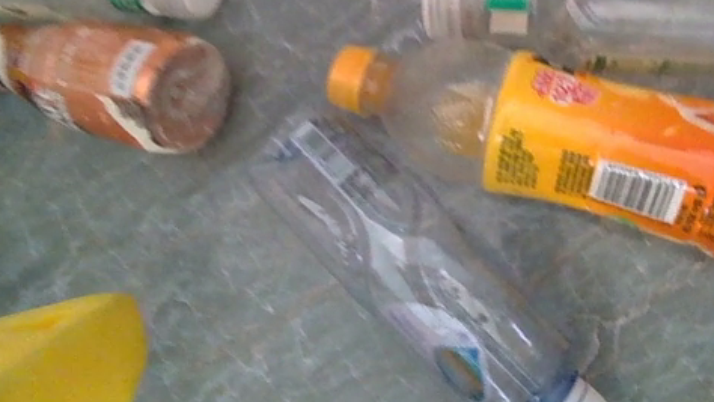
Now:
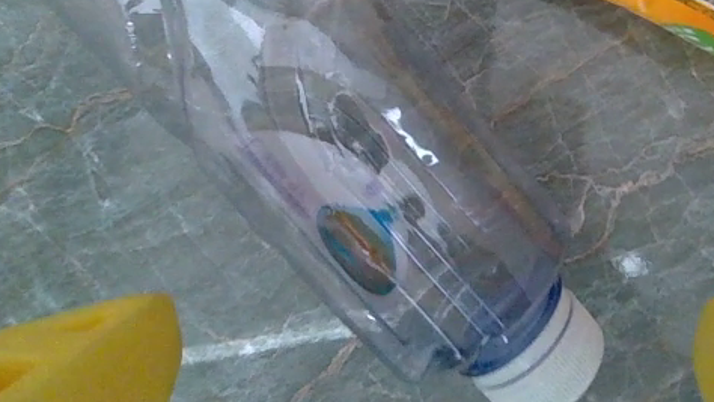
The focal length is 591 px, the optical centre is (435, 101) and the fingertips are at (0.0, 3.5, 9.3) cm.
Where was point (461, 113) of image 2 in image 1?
[512, 282]
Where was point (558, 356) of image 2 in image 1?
out of view
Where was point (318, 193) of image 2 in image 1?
[433, 340]
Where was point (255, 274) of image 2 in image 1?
[397, 401]
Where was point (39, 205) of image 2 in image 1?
[269, 365]
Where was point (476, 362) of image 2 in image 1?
out of view
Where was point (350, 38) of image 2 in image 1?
[444, 244]
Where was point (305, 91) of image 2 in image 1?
[424, 276]
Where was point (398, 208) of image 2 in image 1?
[480, 344]
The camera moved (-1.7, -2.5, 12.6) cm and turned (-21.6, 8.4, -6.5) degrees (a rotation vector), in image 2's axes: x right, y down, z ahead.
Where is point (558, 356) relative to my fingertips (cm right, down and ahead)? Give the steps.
Match in image 1: out of view, so can't triangulate
Depth by eye ≈ 13.0 cm
Right of the camera = (x - centre x) * depth / focal length = (558 - 435) * 13.0 / 591 = 2.7 cm
Down from the camera = (y - centre y) * depth / focal length = (356 - 101) * 13.0 / 591 = 5.6 cm
Offset = (right, down, depth) - fingertips = (2.7, 5.6, 13.0) - (0.0, 3.5, 9.3) = (2.7, 2.1, 3.7) cm
Between the fingers? no
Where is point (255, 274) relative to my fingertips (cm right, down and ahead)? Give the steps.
Match in image 1: (397, 401)
Lens distortion: small
With the camera's turn undone = (397, 401) rotated by (21.6, -8.4, 6.5) degrees = (297, 149)
Parallax in y = 149 - 274 = -125 px
Pixels from centre = 149 - 101 = 48 px
Depth = (focal length * move down - pixels from centre * move ahead) / parallax = (591 * (-2.5) - 48 * 12.6) / (-125) = (-1477.5 - 604.8) / (-125) = -2082.3 / (-125) = 16.7 cm
Right of the camera = (x - centre x) * depth / focal length = (255 - 435) * 16.7 / 591 = -5.1 cm
Down from the camera = (y - centre y) * depth / focal length = (274 - 101) * 16.7 / 591 = 4.9 cm
Offset = (right, down, depth) - fingertips = (-5.1, 4.9, 16.7) - (0.0, 3.5, 9.3) = (-5.1, 1.4, 7.4) cm
Between the fingers? no
